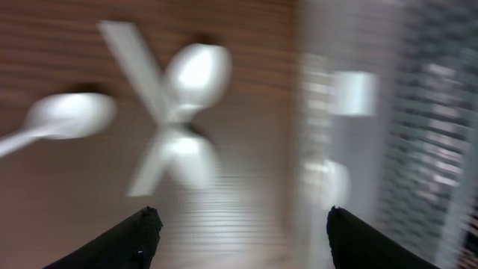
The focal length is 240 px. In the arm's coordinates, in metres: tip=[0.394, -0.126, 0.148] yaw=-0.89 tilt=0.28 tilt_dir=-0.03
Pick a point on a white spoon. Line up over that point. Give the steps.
White spoon: at (69, 116)
Going straight down, the gripper lands at: (211, 130)
Offset right in the picture: about -0.127 m
Offset up in the picture: about 0.018 m
Picture right, in the arm's axes = (cos(yaw), sin(yaw)) = (cos(-0.89), sin(-0.89)) = (0.629, -0.777)
Picture up, in the arm's axes = (-sin(yaw), cos(yaw)) = (0.777, 0.629)
Move = offset right * picture right + offset up * picture up = -0.127 * (0.629, -0.777) + 0.018 * (0.777, 0.629) = (-0.066, 0.110) m
Goal = tip + move = (0.394, -0.126) + (-0.066, 0.110) = (0.328, -0.016) m
Distance to move = sqrt((-0.066)^2 + 0.110^2) = 0.128 m
Lined up before moving (within 0.02 m)? 0.128 >= 0.02, so no
